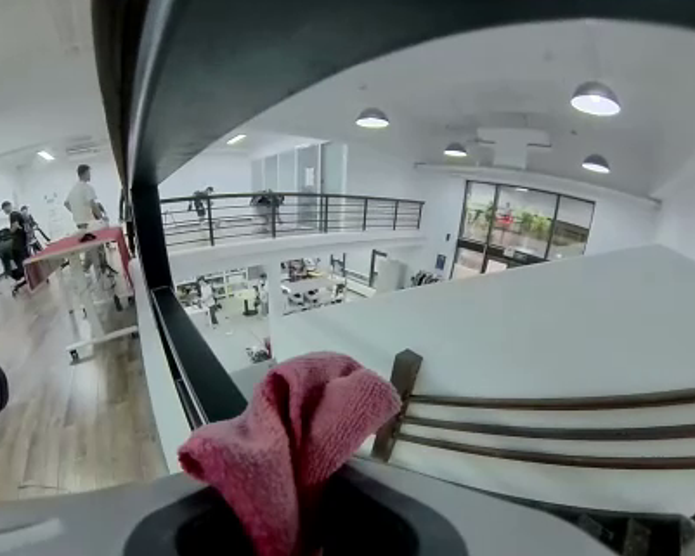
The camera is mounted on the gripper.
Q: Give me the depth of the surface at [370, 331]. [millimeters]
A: 1998
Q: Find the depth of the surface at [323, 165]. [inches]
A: 238.1
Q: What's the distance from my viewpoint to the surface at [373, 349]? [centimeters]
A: 197.9
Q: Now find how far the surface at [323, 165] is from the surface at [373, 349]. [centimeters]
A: 521.9
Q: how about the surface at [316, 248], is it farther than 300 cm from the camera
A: yes
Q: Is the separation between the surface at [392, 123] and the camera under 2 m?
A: no
